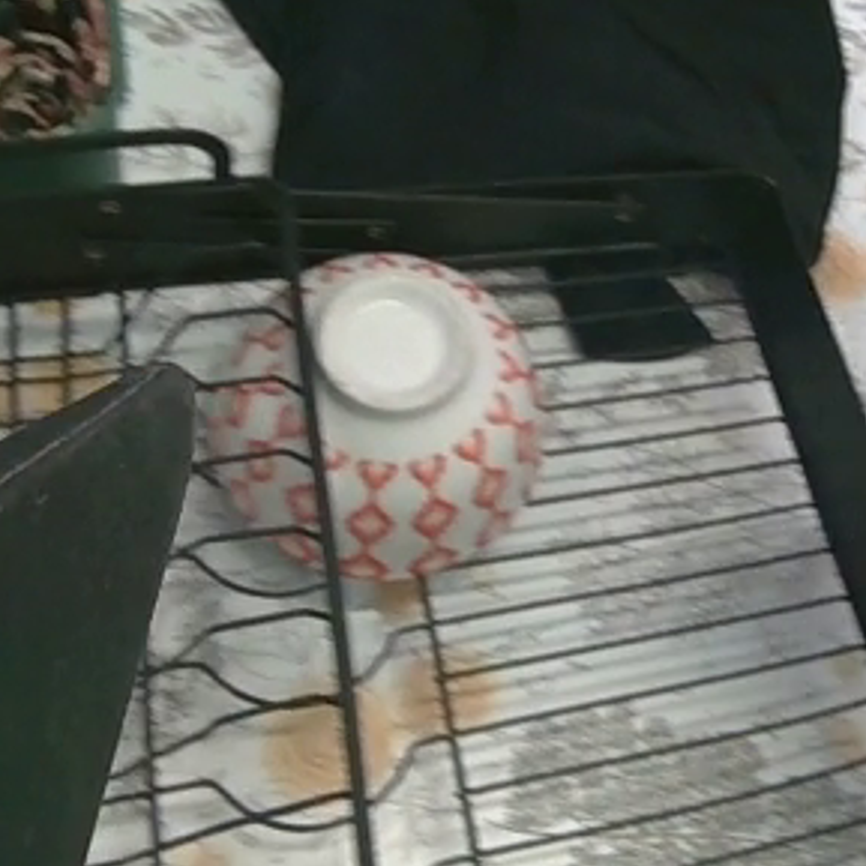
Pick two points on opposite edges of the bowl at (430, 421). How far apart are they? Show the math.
Physical size ≈ 10.6 cm
Edges: (243, 339), (528, 491)
Apparent size = √((528 - 243)² + (491 - 339)²) = 323 px
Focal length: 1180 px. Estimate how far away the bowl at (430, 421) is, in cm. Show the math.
Depth = focal length · physical size / apparent size = 1180 · 10.6 / 323 = 38.7 cm
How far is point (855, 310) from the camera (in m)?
0.513
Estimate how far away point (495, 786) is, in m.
0.379
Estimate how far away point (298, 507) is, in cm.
36.5
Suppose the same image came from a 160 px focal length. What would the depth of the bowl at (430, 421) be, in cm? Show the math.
Depth = focal length · physical size / apparent size = 160 · 10.6 / 323 = 5.3 cm
